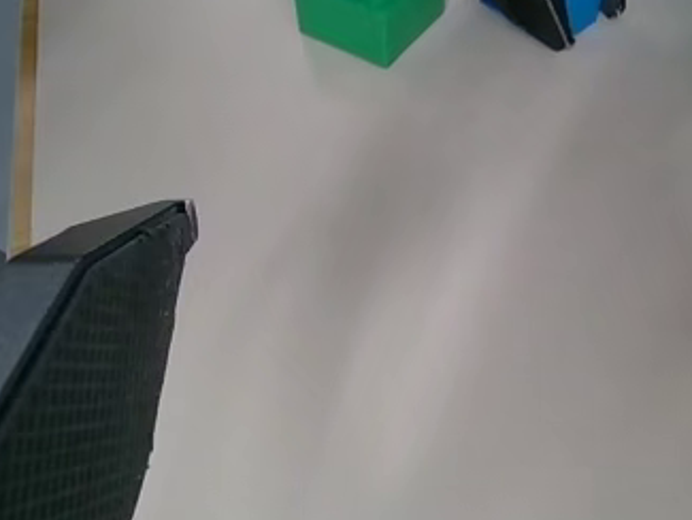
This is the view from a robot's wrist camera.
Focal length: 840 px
Which has the larger depth value, the spot at pixel column 199, row 137 or the spot at pixel column 597, row 329?
A) the spot at pixel column 199, row 137 B) the spot at pixel column 597, row 329
Answer: A
what is distance of the spot at pixel column 394, row 167 to the camera
A) 9 in B) 4 in C) 2 in D) 17 in
Answer: A
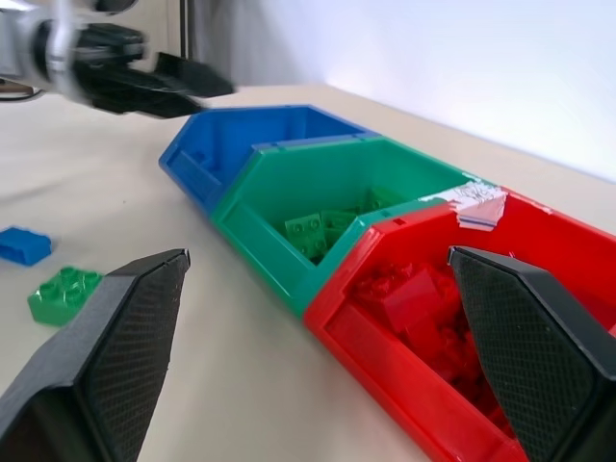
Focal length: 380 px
Which has the larger depth value, the spot at pixel column 493, row 370 or the spot at pixel column 288, row 252?
A) the spot at pixel column 288, row 252 B) the spot at pixel column 493, row 370
Answer: A
what is distance of the spot at pixel column 297, row 361 to the camera
A) 4 in B) 9 in
Answer: B
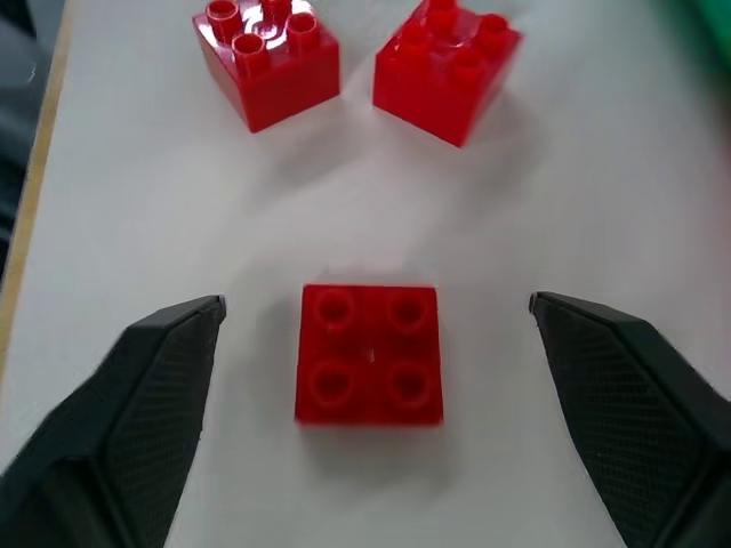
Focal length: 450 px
Which has the larger depth value, the spot at pixel column 640, row 473 or the spot at pixel column 345, row 460?
A) the spot at pixel column 640, row 473 B) the spot at pixel column 345, row 460
Answer: B
what is distance of the spot at pixel column 425, row 359 to the camera
A) 2 in B) 4 in
Answer: B
